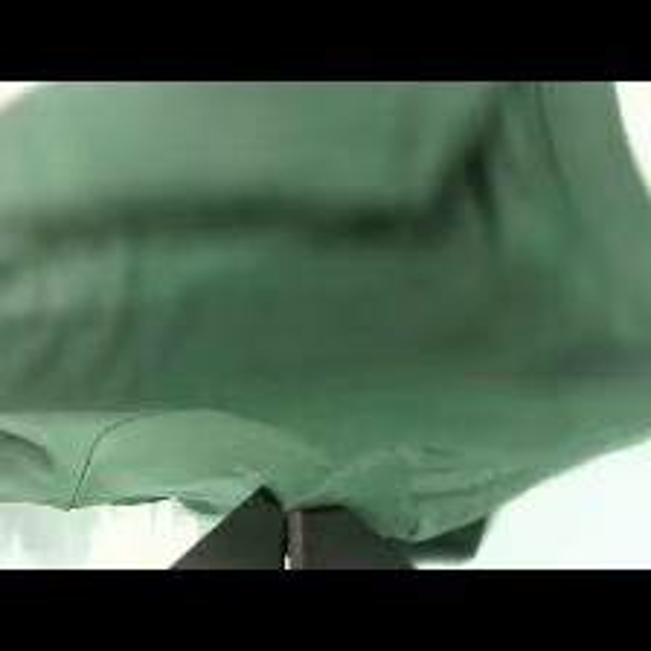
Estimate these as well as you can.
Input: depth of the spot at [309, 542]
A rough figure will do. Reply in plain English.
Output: The depth is 6 inches.
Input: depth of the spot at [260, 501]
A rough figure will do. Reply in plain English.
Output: The depth is 7 inches.
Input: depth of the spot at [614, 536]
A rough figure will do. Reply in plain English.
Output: The depth is 10 inches.
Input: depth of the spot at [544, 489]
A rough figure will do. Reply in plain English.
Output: The depth is 11 inches.
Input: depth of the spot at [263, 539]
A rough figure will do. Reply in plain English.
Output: The depth is 6 inches.
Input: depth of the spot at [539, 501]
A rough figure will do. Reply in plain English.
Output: The depth is 11 inches.
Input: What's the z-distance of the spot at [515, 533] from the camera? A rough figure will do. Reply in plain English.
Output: About 11 inches from the camera.
